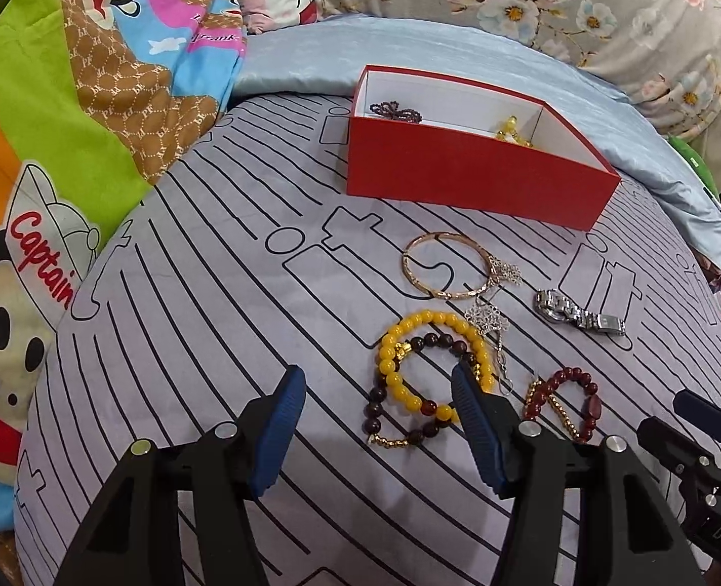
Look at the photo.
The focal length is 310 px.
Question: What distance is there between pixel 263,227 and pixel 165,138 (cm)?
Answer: Approximately 25.8 cm.

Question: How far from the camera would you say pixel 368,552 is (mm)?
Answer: Roughly 100 mm.

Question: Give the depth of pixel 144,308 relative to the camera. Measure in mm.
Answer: The depth is 161 mm.

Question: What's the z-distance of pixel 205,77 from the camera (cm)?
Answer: 31.4 cm.

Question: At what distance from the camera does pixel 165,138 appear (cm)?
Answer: Approximately 30.4 cm.

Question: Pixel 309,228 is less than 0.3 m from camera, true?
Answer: Yep.

